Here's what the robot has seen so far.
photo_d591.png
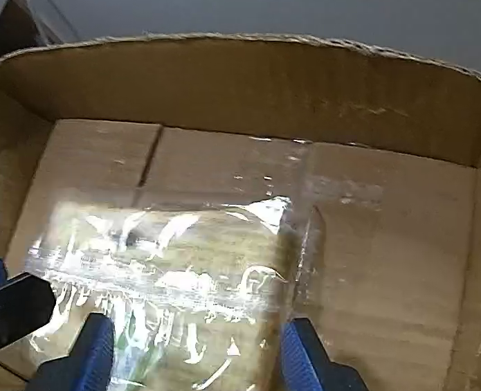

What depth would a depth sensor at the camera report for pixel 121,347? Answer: 152 millimeters
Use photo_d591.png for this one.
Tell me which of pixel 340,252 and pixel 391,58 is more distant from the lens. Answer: pixel 340,252
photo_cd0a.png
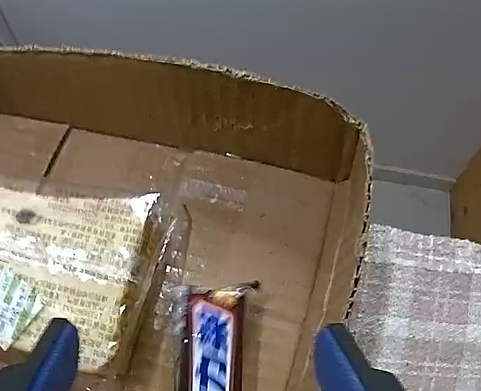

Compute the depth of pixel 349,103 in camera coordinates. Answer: 767 millimeters
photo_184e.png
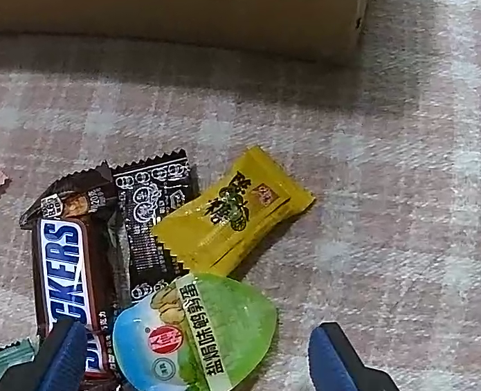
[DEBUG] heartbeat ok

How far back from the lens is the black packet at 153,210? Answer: 141 millimeters
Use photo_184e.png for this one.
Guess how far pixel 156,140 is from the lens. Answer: 157 millimeters
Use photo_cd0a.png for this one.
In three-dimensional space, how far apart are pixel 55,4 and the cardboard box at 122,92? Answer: 563 millimeters
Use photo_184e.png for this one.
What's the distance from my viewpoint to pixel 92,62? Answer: 170 millimeters
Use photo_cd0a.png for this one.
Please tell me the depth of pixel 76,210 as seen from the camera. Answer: 185 millimeters
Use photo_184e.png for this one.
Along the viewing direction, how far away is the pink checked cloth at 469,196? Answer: 139 millimeters
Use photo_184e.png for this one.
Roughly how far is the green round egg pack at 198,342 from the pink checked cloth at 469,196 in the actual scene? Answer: 106 millimeters
